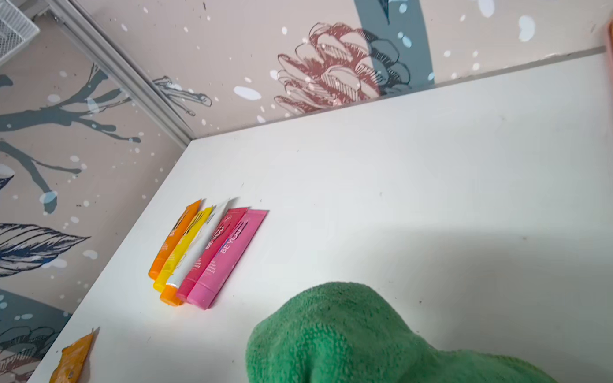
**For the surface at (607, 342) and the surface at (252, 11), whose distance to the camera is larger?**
the surface at (252, 11)

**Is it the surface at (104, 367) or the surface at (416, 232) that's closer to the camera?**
the surface at (416, 232)

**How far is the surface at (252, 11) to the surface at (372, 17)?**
~19.7 cm

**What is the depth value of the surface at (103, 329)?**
~47.7 cm

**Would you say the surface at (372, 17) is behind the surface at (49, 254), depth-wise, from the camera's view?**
no

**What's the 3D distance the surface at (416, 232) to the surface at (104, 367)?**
~46.8 cm

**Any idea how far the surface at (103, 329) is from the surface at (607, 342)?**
~61.6 cm

